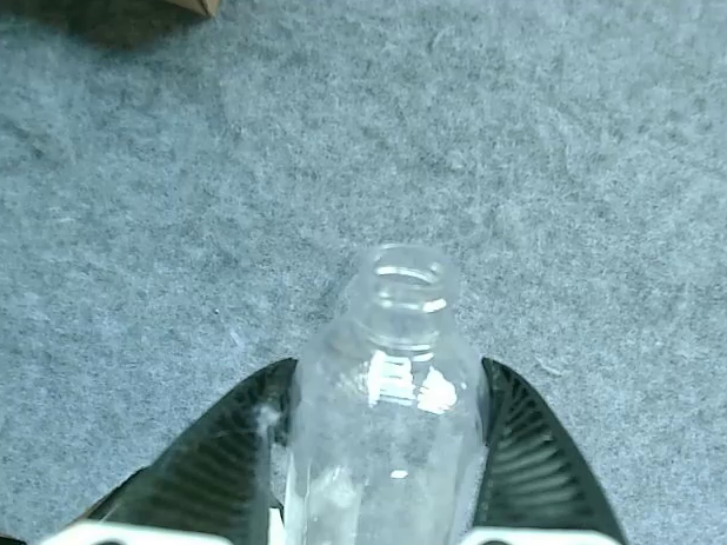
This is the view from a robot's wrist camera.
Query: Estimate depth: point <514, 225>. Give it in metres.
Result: 0.24 m
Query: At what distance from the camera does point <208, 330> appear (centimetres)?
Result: 23 cm
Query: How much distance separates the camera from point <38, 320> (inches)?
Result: 9 in
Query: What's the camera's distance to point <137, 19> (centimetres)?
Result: 21 cm
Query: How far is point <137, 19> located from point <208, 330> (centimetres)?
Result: 13 cm
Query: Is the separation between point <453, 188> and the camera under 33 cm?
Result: yes
